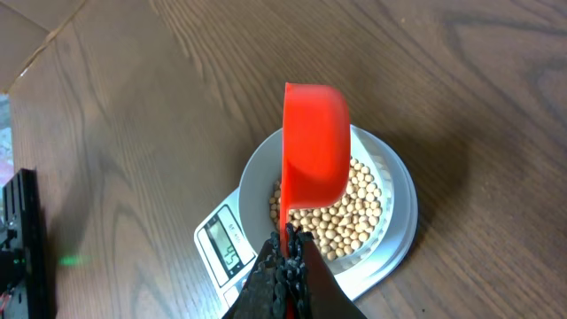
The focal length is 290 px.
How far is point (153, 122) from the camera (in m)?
0.441
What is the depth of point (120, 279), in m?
0.372
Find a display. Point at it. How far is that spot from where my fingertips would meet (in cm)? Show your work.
Where the fingertips would meet: at (280, 263), depth: about 9.5 cm
Display: at (219, 237), depth: about 30.6 cm
Ahead = object depth - fingertip depth = 30.6 - 9.5 = 21.1 cm
Right of the fingertips: about -6.6 cm
Down from the fingertips: about 5.0 cm
Total distance = sqrt(ahead^2 + right^2 + down^2) = sqrt(21.1^2 + (-6.6)^2 + 5.0^2) = 22.7 cm
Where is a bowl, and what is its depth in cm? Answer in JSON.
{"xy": [262, 171], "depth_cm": 24.6}
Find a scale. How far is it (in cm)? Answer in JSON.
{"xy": [227, 252], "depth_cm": 29.8}
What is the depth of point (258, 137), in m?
0.347
